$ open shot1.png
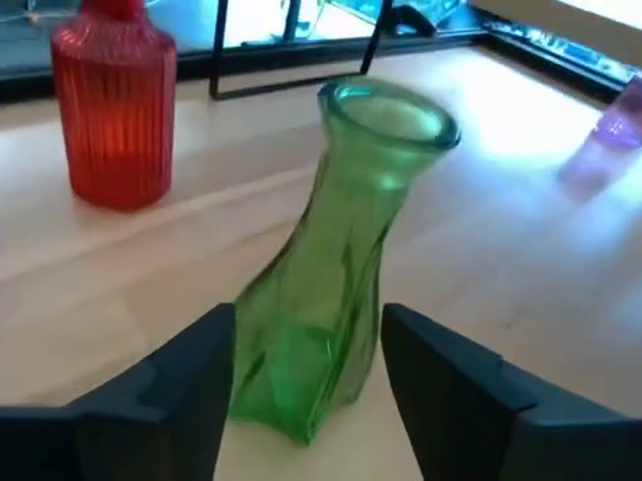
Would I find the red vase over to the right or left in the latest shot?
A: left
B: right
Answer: A
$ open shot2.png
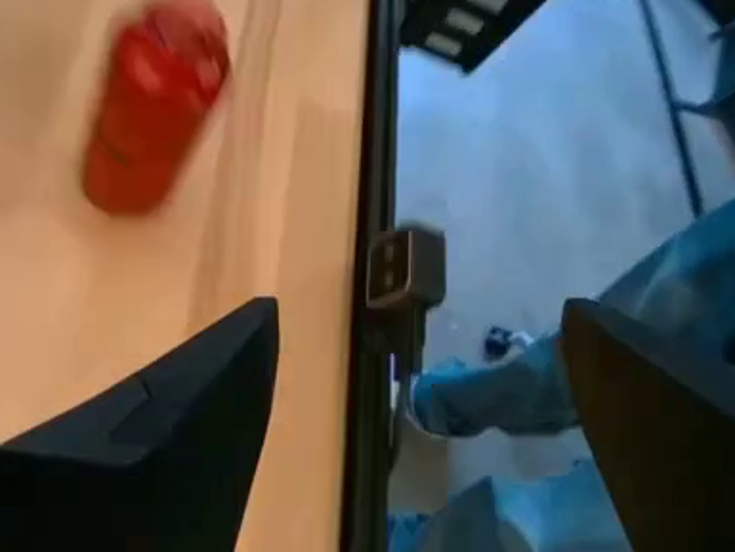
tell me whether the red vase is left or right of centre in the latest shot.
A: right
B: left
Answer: B
